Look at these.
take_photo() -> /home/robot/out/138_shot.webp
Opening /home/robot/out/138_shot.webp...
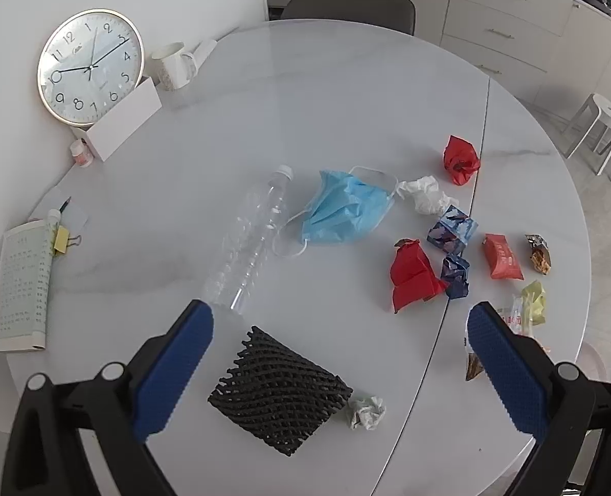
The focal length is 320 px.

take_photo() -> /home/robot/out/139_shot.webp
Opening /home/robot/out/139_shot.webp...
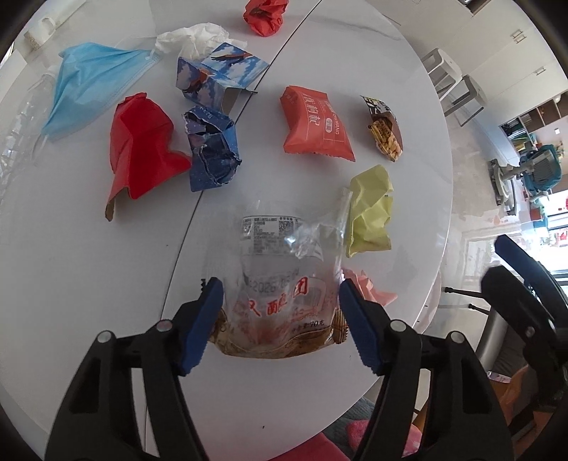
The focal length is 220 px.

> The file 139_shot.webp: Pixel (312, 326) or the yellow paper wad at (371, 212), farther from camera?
The yellow paper wad at (371, 212)
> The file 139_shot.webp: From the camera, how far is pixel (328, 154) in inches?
5.8 in
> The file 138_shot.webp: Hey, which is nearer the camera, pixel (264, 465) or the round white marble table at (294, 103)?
Pixel (264, 465)
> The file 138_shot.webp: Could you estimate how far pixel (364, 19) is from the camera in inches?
30.9 in
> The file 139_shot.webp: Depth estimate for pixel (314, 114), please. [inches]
5.5 in
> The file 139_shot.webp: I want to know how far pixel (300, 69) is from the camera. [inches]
6.9 in
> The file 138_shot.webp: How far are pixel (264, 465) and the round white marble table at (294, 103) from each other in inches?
23.6 in
